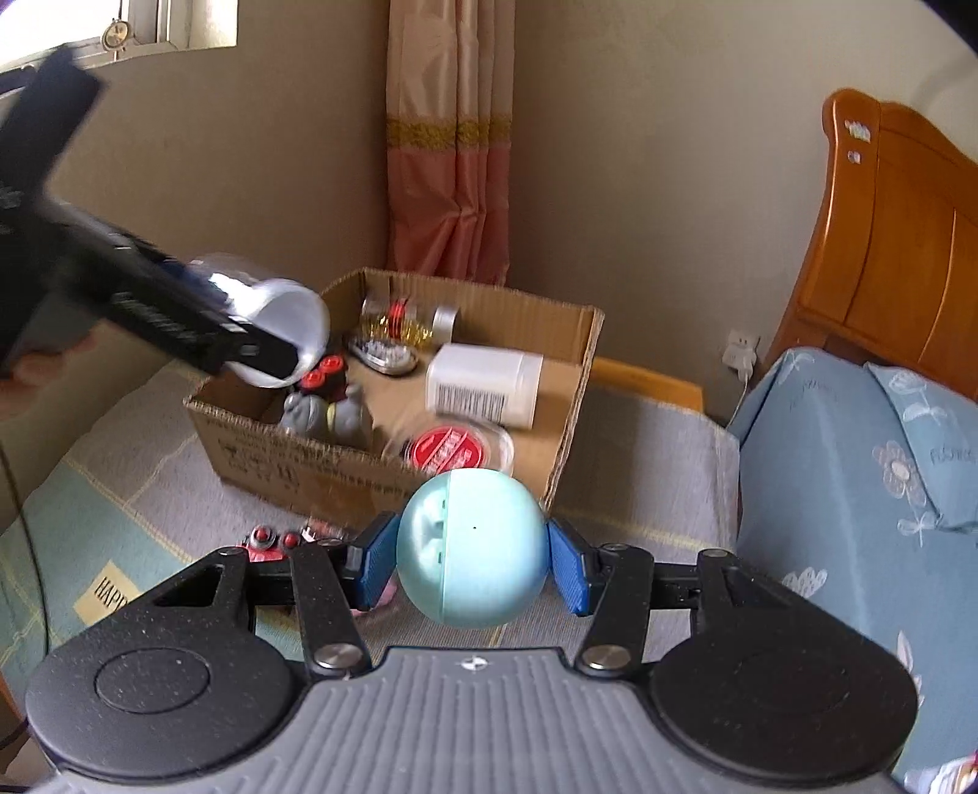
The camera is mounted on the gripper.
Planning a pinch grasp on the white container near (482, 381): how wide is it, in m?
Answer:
I'd estimate 0.082 metres.
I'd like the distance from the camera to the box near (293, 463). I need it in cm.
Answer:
It's roughly 25.9 centimetres from the lens.
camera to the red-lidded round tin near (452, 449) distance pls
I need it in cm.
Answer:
Roughly 27.9 centimetres from the viewpoint.
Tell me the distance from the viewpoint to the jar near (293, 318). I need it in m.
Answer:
About 0.201 metres.
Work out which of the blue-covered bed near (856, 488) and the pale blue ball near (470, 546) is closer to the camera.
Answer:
It's the pale blue ball.
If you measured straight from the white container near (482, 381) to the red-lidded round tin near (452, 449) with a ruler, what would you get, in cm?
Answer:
It's about 7.0 centimetres.
